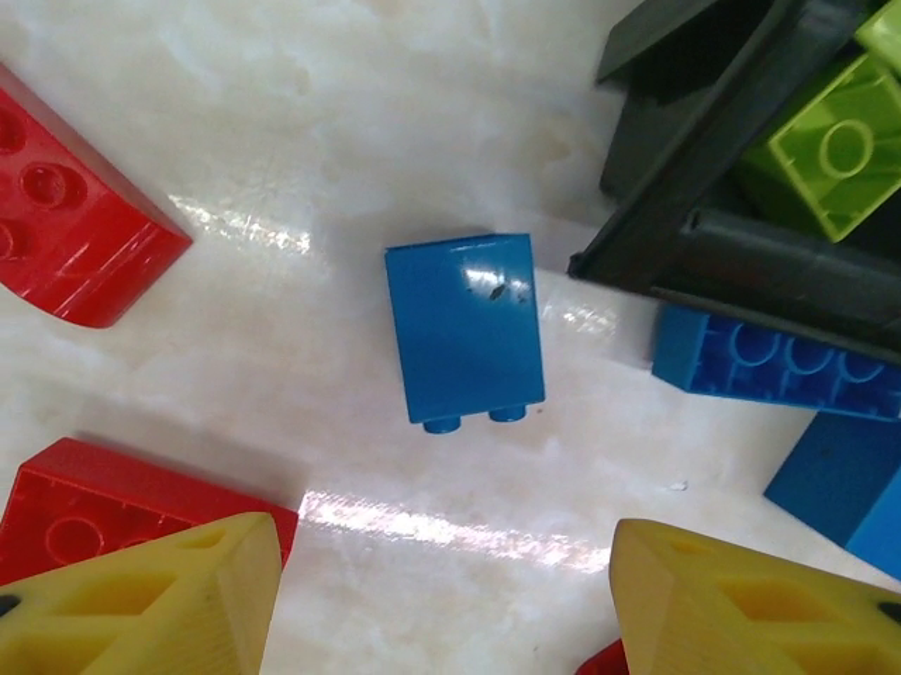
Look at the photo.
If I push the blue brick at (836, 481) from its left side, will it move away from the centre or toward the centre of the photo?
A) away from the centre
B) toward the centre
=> A
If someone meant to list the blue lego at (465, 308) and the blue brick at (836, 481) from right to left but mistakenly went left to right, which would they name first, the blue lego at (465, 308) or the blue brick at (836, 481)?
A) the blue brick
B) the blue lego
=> B
